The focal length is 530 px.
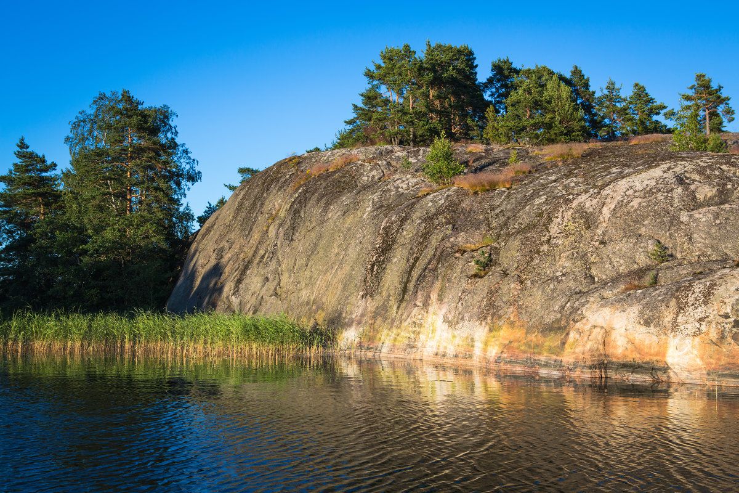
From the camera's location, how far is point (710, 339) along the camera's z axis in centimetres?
1611

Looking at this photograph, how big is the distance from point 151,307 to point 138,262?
405 cm

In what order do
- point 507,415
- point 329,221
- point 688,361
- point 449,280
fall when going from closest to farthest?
point 507,415, point 688,361, point 449,280, point 329,221

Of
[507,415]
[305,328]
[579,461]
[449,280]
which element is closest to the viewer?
[579,461]

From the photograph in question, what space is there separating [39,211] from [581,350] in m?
52.5

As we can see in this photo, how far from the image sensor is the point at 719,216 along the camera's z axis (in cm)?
2023

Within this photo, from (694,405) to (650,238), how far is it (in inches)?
363

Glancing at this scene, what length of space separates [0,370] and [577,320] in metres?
22.1

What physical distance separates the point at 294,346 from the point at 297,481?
774 inches

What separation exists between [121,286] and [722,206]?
4195cm

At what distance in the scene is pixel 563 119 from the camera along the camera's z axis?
43781mm

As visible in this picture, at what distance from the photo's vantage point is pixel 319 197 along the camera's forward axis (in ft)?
126

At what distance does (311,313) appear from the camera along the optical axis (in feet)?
103

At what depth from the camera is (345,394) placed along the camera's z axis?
15375 mm

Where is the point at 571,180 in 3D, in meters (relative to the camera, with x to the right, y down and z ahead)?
(10.02, -3.25, 26.02)

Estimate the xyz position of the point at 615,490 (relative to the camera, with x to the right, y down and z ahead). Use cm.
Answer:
(358, 355, 764)

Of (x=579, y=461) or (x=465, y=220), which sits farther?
(x=465, y=220)

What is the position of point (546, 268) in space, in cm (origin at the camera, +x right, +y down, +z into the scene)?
(756, 96, 2242)

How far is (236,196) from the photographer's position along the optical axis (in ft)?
156

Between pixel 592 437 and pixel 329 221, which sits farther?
pixel 329 221

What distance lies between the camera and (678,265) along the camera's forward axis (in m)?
19.3

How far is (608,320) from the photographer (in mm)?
18391

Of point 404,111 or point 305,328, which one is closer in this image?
point 305,328
